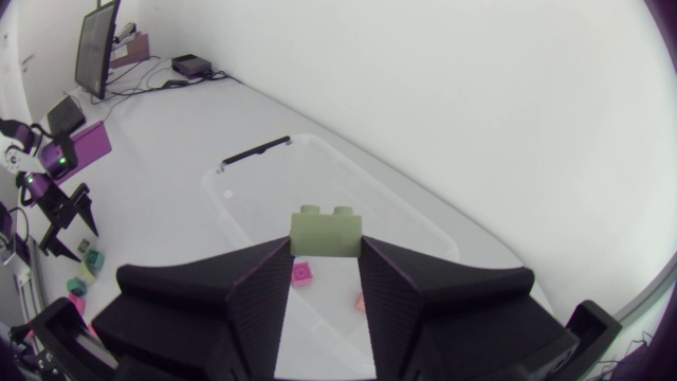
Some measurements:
Input: will need to grip the light green brick @ column 325, row 230, how wide is it
Use m. Leave out the unit.
Output: 0.02
Input: What is the true length of the light green brick @ column 325, row 230, not its size in pixels (m)? Leave out the unit.
Output: 0.03
Input: please estimate depth for the light green brick @ column 325, row 230
Use m. Leave out the unit.
Output: 0.10
